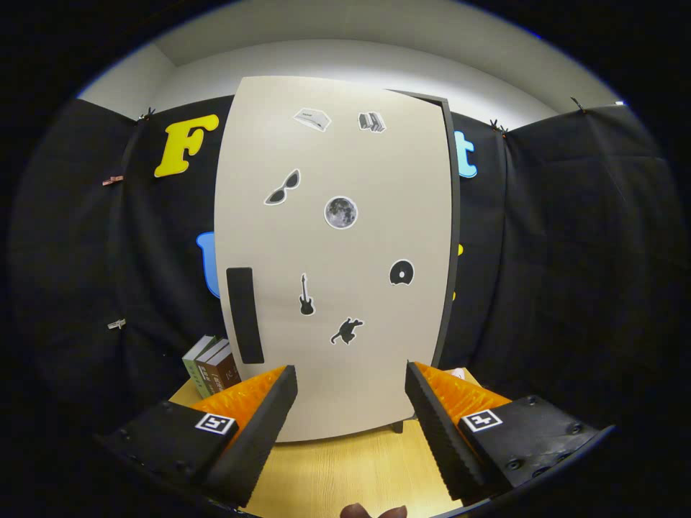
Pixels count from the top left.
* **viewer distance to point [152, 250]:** 24 in
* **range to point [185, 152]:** 23 in
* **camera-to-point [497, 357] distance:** 32 in
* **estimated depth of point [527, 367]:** 26 in
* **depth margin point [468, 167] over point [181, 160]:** 5 in
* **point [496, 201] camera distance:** 29 in
